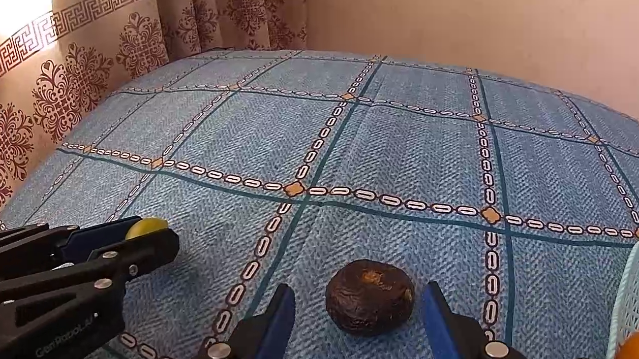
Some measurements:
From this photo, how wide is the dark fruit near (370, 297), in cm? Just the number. 3.8
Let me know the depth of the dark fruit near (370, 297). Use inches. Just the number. 4.9
